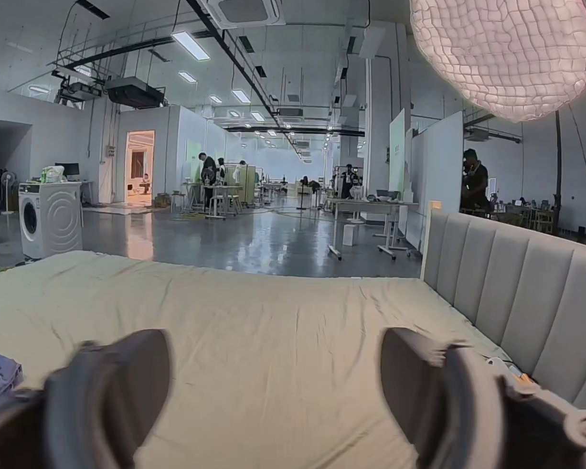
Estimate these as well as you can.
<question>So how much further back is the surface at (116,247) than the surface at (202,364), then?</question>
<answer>2.56 m</answer>
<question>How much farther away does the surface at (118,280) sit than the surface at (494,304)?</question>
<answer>0.31 m</answer>
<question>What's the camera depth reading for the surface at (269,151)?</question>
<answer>7.47 m</answer>
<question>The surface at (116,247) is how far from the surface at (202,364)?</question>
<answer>3.34 m</answer>
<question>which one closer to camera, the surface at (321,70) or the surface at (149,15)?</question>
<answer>the surface at (149,15)</answer>
